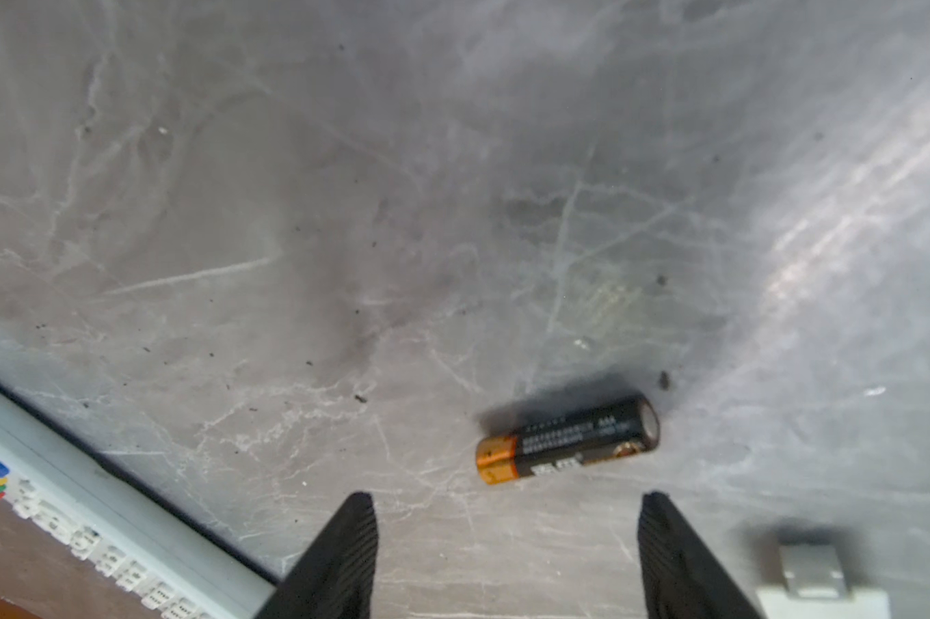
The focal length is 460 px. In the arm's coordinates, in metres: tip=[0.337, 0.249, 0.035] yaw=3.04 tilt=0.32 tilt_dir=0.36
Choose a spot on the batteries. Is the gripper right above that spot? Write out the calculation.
Batteries: at (567, 438)
Going straight down, the gripper lands at: (525, 466)
Gap right in the picture ≈ 0.009 m
Gap up in the picture ≈ 0.011 m
Picture right, in the arm's axes = (cos(yaw), sin(yaw)) = (cos(3.04), sin(3.04)) = (-0.995, 0.101)
Picture up, in the arm's axes = (-sin(yaw), cos(yaw)) = (-0.101, -0.995)
Move = gap right × picture right + gap up × picture up = 0.009 × (-0.995, 0.101) + 0.011 × (-0.101, -0.995) = (-0.010, -0.010) m
Target = tip + move = (0.337, 0.249) + (-0.010, -0.010) = (0.327, 0.239) m
Distance to move = √((-0.010)² + (-0.010)²) = 0.014 m
Lined up (within 0.02 m)? 0.014 < 0.02, so yes
